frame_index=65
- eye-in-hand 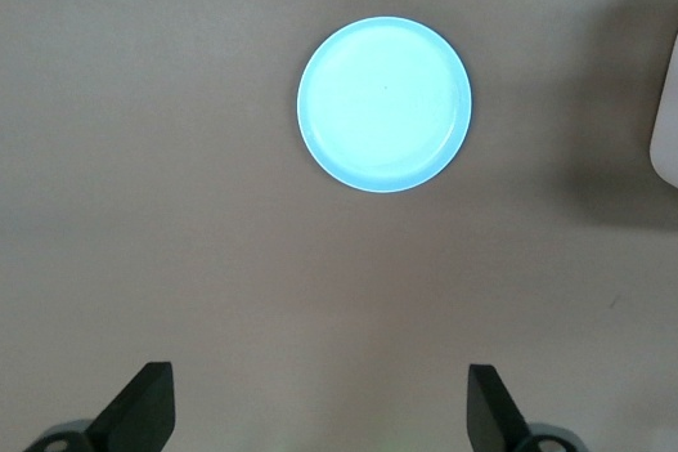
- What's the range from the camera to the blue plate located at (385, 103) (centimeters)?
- 54.4 cm
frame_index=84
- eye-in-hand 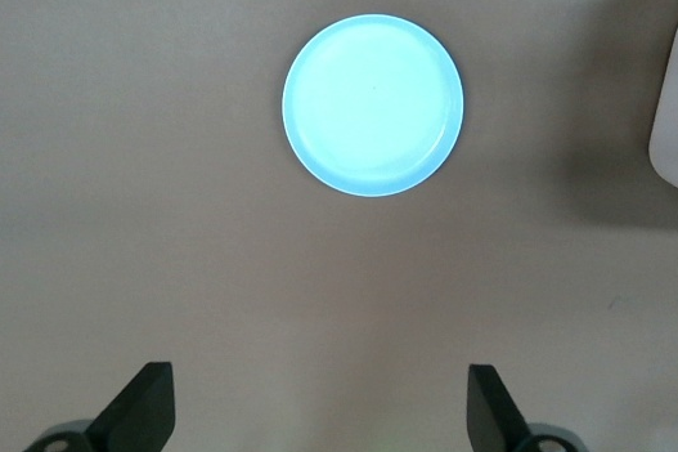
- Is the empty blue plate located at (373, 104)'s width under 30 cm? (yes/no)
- yes
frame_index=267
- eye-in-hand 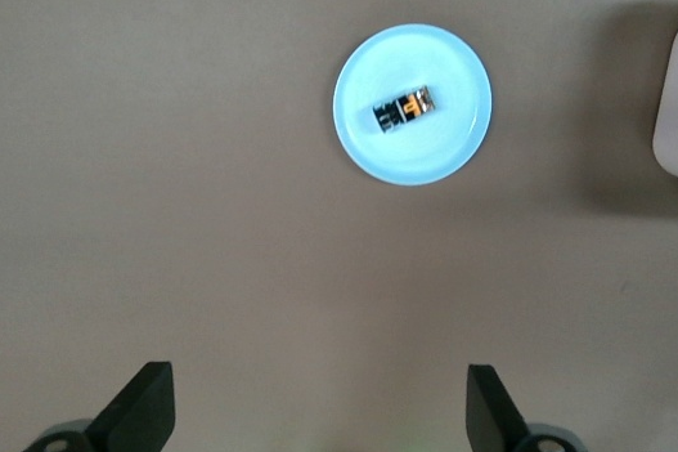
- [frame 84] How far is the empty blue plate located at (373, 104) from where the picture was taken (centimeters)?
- 52.3 cm
